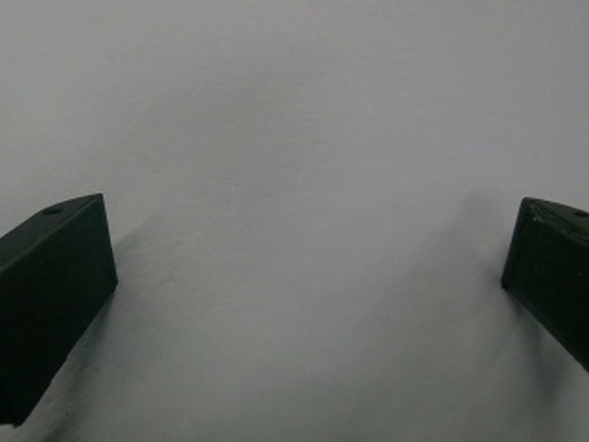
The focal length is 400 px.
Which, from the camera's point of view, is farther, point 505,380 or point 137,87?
point 137,87

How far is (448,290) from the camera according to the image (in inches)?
3.88

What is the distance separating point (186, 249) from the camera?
0.099 meters

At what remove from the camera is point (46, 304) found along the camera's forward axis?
6.4cm

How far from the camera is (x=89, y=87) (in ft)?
0.386

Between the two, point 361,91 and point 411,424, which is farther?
point 361,91

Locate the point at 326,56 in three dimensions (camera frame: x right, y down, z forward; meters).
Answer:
(0.010, -0.052, 0.127)

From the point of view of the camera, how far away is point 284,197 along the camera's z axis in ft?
0.349

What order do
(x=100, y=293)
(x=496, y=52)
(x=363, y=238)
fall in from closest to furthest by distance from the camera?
1. (x=100, y=293)
2. (x=363, y=238)
3. (x=496, y=52)

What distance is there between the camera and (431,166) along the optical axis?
0.370ft

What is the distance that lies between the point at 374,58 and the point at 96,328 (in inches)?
4.37

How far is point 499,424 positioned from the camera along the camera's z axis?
0.087 meters

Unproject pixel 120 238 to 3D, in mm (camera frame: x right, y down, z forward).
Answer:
(-44, 4, 100)

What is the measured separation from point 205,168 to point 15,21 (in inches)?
3.36

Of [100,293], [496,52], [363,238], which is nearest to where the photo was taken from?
[100,293]

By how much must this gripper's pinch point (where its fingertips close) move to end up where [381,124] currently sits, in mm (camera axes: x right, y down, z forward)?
(19, -30, 6)

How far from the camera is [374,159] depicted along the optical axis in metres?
0.113

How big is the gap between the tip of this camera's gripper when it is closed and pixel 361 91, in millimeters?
45

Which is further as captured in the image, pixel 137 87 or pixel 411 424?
pixel 137 87

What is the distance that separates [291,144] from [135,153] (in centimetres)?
4.4

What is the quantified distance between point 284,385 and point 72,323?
0.148ft

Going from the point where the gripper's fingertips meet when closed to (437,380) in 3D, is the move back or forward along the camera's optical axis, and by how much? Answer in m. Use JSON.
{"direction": "back", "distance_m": 0.022}

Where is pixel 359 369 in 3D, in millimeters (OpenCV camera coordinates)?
(15, 33, 90)

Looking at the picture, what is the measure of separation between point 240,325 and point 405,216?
5.1 centimetres

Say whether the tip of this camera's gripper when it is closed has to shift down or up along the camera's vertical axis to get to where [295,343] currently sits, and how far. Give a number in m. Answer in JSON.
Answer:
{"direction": "down", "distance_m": 0.026}

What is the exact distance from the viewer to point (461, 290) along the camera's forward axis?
0.099 m

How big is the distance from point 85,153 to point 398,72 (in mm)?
96
